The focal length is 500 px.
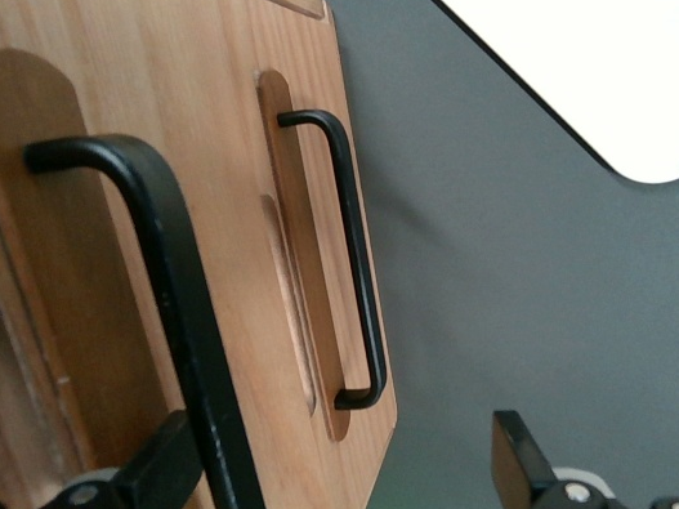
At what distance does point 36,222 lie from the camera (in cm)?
12.0

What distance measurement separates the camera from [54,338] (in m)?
0.122

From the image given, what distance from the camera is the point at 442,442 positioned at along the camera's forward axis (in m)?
0.430

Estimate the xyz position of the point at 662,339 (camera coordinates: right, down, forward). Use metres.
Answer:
(0.235, 0.062, 0.344)

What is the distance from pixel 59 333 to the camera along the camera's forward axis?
124 millimetres

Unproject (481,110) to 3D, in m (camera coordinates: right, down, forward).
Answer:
(0.099, -0.101, 0.341)

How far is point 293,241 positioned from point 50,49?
143 millimetres

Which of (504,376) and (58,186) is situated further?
(504,376)

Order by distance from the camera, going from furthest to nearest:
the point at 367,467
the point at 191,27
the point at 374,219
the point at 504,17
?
the point at 374,219
the point at 367,467
the point at 504,17
the point at 191,27

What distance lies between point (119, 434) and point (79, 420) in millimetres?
14

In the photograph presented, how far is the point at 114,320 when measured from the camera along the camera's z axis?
0.139m

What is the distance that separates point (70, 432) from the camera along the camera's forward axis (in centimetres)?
12.4

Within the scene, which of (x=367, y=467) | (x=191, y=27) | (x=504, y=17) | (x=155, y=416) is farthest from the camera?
(x=367, y=467)

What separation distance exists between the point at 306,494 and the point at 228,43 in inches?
8.54

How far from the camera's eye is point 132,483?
0.110m

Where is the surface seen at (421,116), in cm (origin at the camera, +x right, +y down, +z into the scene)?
(6.0, -10.0, 35.5)

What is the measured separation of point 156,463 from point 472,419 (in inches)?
13.67

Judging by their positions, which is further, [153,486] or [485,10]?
[485,10]

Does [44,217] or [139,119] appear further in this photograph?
[139,119]

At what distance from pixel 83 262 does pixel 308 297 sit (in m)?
0.147

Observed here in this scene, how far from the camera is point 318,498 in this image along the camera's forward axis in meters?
0.264

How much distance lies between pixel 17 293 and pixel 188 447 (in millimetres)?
58

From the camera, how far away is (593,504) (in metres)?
0.089
